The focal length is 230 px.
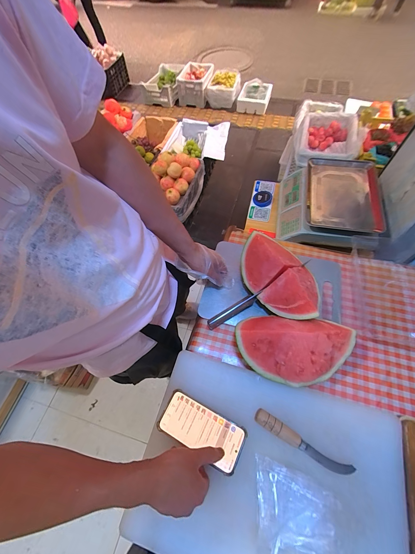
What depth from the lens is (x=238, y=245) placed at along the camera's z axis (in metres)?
0.646

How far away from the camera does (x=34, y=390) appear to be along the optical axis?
1.229m

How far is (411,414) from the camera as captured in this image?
447 millimetres

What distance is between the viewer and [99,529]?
96.5cm

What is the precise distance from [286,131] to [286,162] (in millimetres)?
746

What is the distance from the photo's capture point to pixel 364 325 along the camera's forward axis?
0.528m

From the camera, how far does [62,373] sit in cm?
109.1

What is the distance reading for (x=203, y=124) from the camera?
5.946 feet

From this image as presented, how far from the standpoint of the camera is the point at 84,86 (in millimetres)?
262

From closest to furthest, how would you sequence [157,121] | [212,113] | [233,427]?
[233,427] < [157,121] < [212,113]

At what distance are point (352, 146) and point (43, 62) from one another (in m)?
1.340

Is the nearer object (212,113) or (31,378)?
(31,378)

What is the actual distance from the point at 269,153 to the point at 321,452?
218.7 cm

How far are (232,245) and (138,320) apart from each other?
1.191ft

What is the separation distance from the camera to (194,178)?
4.916ft

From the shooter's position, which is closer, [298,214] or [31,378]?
[298,214]

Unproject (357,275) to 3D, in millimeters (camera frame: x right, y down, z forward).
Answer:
(386, -3, 584)

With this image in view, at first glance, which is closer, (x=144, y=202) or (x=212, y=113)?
(x=144, y=202)

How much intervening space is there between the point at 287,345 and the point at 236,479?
250 millimetres

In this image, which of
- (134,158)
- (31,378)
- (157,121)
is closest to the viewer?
(134,158)

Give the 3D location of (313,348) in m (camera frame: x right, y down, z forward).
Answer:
(0.194, 0.131, 0.416)

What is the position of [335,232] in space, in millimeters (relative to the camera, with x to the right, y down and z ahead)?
(399, -137, 707)

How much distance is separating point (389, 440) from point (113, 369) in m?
0.521
